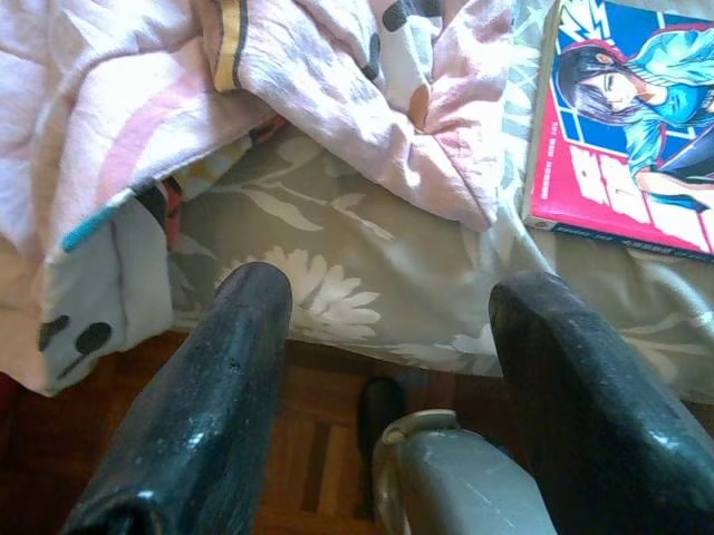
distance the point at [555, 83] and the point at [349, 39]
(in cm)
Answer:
I get 14.0 centimeters.
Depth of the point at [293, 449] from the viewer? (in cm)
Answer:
It's roughly 67.9 centimeters from the lens.
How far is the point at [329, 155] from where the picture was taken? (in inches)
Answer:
10.5 inches from the camera.
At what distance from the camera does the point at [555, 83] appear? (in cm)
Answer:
It's about 27.8 centimeters away.
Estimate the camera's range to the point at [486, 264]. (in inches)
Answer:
I'd estimate 10.8 inches.
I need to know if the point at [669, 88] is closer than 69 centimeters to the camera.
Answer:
yes
